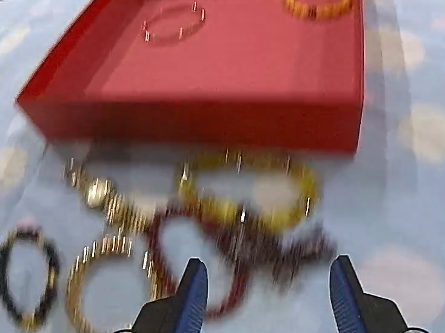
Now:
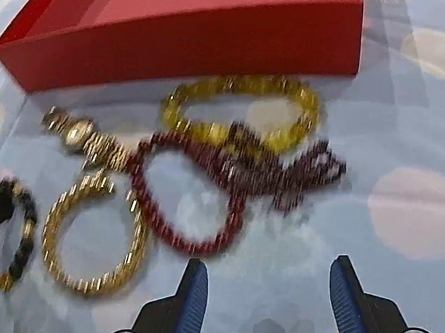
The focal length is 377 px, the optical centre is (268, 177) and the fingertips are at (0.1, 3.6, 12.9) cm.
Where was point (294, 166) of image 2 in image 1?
[292, 246]
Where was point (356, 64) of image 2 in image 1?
[354, 148]
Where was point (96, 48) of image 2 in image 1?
[114, 109]
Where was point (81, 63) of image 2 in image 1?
[100, 120]
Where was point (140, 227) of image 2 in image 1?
[155, 289]
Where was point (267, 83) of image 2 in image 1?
[272, 163]
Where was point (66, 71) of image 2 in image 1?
[85, 126]
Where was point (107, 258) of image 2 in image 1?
[125, 312]
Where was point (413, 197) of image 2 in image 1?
[396, 276]
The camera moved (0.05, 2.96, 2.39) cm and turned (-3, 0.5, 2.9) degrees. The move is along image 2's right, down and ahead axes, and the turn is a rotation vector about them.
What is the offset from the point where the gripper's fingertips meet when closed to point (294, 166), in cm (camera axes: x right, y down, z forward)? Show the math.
Match in image 1: (292, 246)
Lens distortion: small
With the camera's turn undone = (292, 246) rotated by (3, -0.5, -2.9) degrees = (291, 225)
Parallax in y = 225 − 166 = 59 px
Pixels from centre = 225 − 177 = 48 px
Depth = (focal length × move down − pixels from centre × move ahead) ÷ parallax = (377 × 2.96 − 48 × 2.39) ÷ 59 = (1115.92 − 114.72) ÷ 59 = 1001.2 ÷ 59 = 17.0 cm
Right of the camera = (x − centre x) × depth ÷ focal length = (294 − 268) × 17.0 ÷ 377 = 1.2 cm
Down from the camera = (y − centre y) × depth ÷ focal length = (166 − 177) × 17.0 ÷ 377 = -0.5 cm
From the fingertips = (right, down, depth) − fingertips = (1.2, -0.5, 17.0) − (0.1, 3.6, 12.9) = (1.1, -4.1, 4.1) cm
Between the fingers? no
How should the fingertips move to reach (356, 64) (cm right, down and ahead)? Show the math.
Match in image 1: (354, 148)
Lens distortion: too large to triangulate
Depth by eye ≈ 19.1 cm
Right of the camera ≈ 4.7 cm
Down from the camera ≈ -6.1 cm
From the fingertips = (right, down, depth) − fingertips = (4.7, -6.1, 19.1) − (0.1, 3.6, 12.9) = (4.6, -9.7, 6.2) cm
Between the fingers? no
